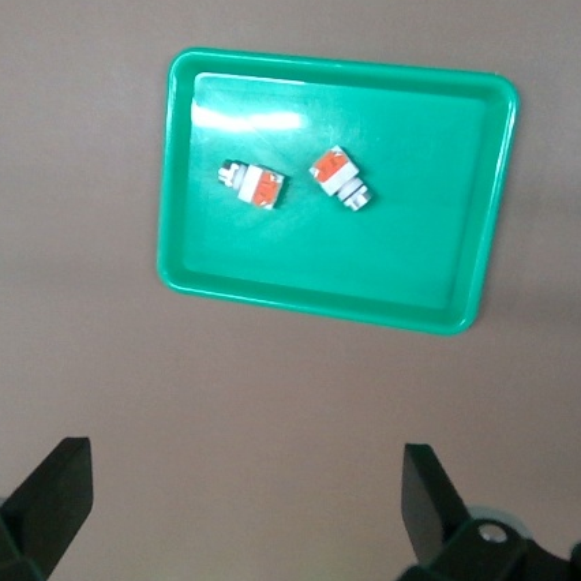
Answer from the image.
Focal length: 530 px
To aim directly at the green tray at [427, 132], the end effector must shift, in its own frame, up.
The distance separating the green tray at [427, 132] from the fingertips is 43.9 cm.
